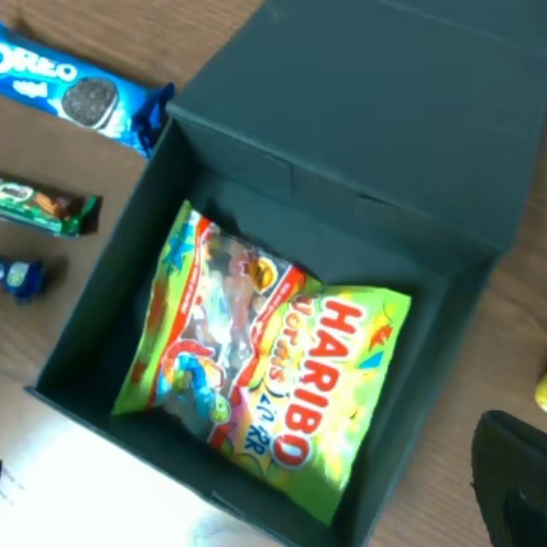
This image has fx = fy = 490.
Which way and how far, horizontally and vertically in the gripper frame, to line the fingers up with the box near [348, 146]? right 6.8 centimeters and up 2.0 centimeters
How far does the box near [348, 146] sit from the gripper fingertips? 22.0 centimeters
